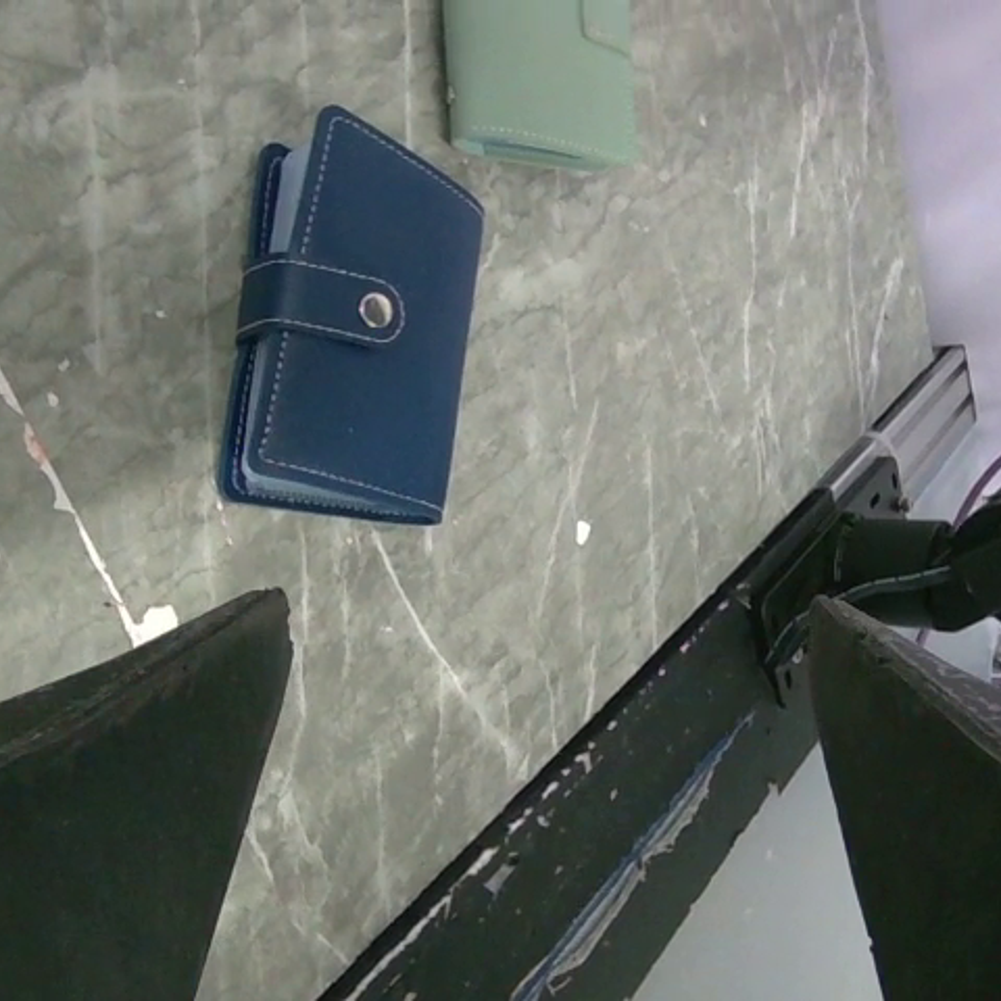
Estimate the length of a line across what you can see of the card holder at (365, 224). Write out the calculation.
Actual size ≈ 6.9 cm
Edge pixels: (240, 298), (467, 329)
Apparent size = sqrt((467 - 240)^2 + (329 - 298)^2) = 229 px
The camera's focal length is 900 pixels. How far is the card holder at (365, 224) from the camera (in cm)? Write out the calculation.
Distance from the camera = focal length * actual size / apparent size = 900 * 6.9 / 229 = 27.1 cm
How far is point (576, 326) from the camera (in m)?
0.368
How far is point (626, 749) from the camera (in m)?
0.395
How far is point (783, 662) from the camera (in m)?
0.481
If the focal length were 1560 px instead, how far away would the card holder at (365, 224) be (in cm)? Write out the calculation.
Distance from the camera = focal length * actual size / apparent size = 1560 * 6.9 / 229 = 47.0 cm
